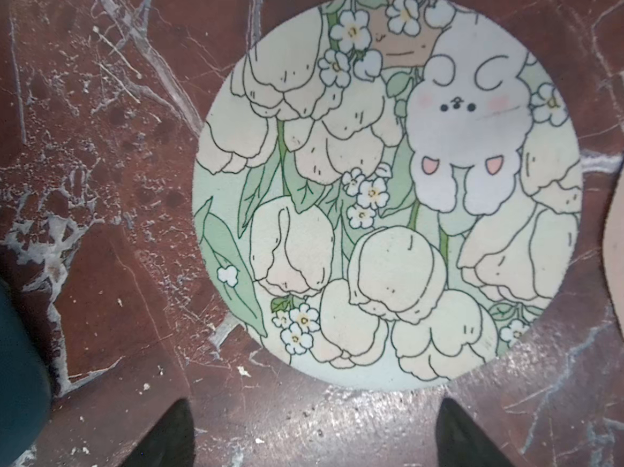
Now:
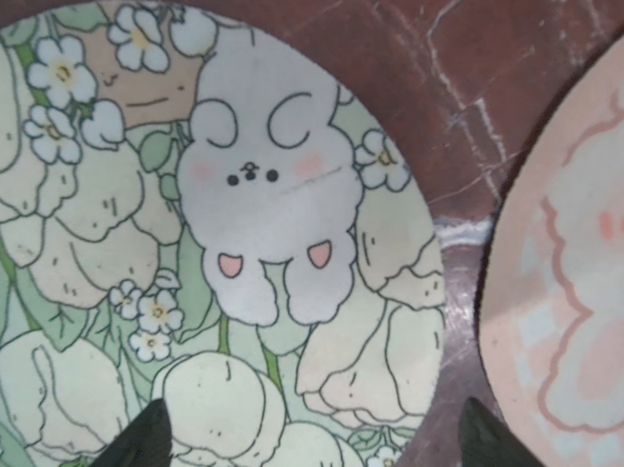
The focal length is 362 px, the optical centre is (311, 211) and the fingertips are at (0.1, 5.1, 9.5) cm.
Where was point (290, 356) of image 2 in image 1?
[458, 237]
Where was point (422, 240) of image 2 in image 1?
[569, 163]
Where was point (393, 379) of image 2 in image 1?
[532, 265]
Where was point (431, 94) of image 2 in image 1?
[589, 65]
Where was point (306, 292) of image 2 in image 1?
[479, 190]
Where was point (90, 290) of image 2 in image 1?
[330, 172]
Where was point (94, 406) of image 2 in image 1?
[310, 257]
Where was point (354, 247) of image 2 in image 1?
[519, 162]
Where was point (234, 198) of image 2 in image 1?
[442, 120]
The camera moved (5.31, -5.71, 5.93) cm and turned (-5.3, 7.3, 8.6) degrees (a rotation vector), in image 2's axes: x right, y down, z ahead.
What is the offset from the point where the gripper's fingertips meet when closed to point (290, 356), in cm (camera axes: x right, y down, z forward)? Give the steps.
Match in image 1: (458, 237)
Lens distortion: small
Without the rotation = (458, 237) rotated by (5.3, -7.3, -8.6) degrees = (406, 185)
Parallax in y = 185 - 356 = -171 px
Pixels from centre = 185 - 211 = -26 px
Depth = (focal length × move down - pixels from centre × move ahead) / parallax = (362 × (-5.71) - (-26) × 5.93) / (-171) = (-2067.02 - (-154.18)) / (-171) = -1912.84 / (-171) = 11.2 cm
Right of the camera ≈ -0.7 cm
Down from the camera ≈ 4.2 cm
Offset = (right, down, depth) - fingertips = (-0.7, 4.2, 11.2) - (0.1, 5.1, 9.5) = (-0.8, -0.9, 1.7) cm
Between the fingers? no
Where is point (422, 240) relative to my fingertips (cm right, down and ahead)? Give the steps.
Match in image 1: (569, 163)
Lens distortion: small
Without the rotation = (569, 163) rotated by (5.3, -7.3, -8.6) degrees = (498, 101)
Parallax in y = 101 - 240 = -139 px
Pixels from centre = 101 - 211 = -110 px
Depth = (focal length × move down - pixels from centre × move ahead) / parallax = (362 × (-5.71) - (-110) × 5.93) / (-139) = (-2067.02 - (-652.3)) / (-139) = -1414.72 / (-139) = 10.2 cm
Right of the camera = (x - centre x) × depth / focal length = (422 - 311) × 10.2 / 362 = 3.1 cm
Down from the camera = (y - centre y) × depth / focal length = (240 - 211) × 10.2 / 362 = 0.8 cm
Offset = (right, down, depth) - fingertips = (3.1, 0.8, 10.2) - (0.1, 5.1, 9.5) = (3.0, -4.3, 0.7) cm
Between the fingers? no
